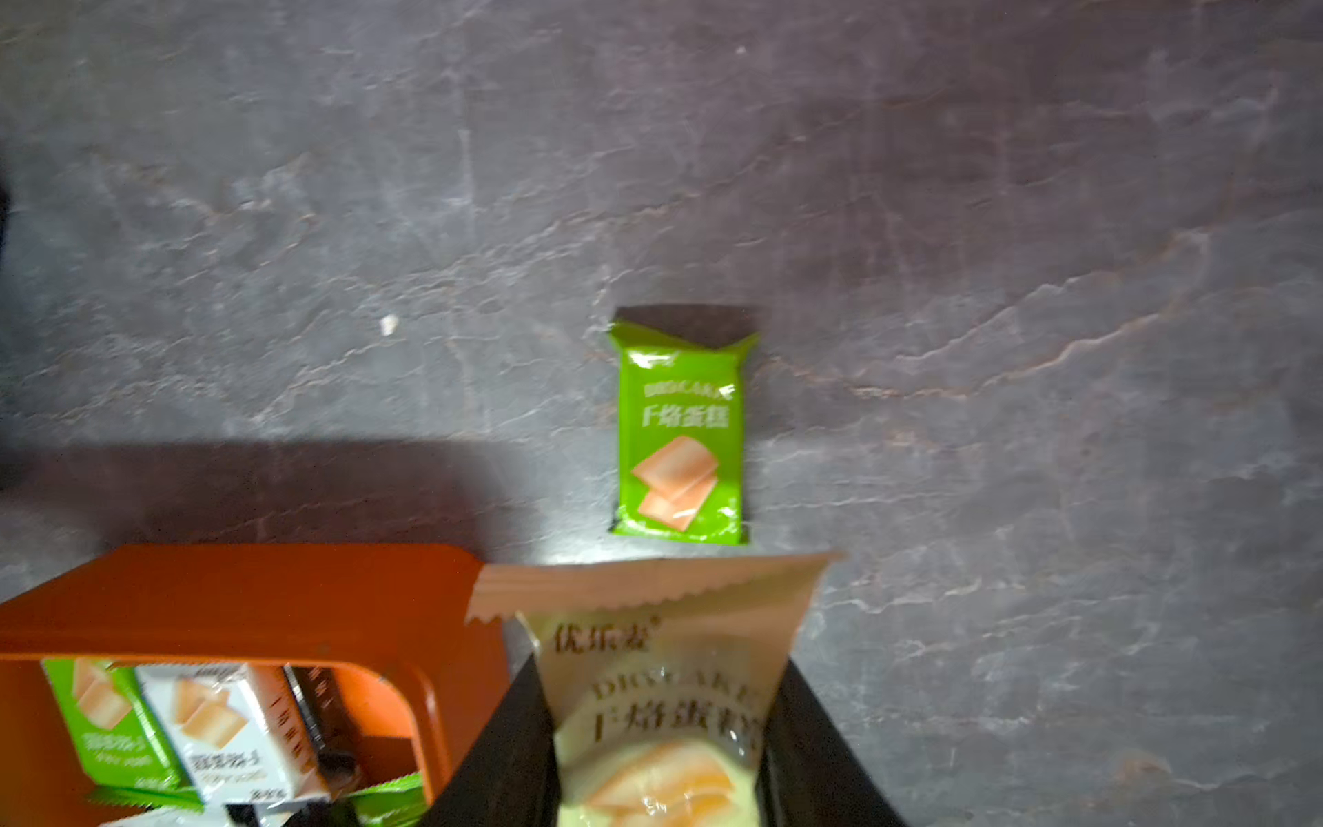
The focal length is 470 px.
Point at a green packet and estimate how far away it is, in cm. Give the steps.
Pixel: (682, 389)
Endpoints: (673, 539), (683, 341)
Apparent span = √((683 - 673)² + (539 - 341)²) = 198 px
Real span ≈ 6.7 cm
Distance from the camera = focal length · real span / apparent span = 470 · 6.7 / 198 = 15.9 cm
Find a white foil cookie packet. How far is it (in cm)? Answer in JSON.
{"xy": [227, 710], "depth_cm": 17.9}
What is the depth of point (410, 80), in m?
0.155
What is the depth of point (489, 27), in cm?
15.0
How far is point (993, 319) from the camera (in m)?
0.158
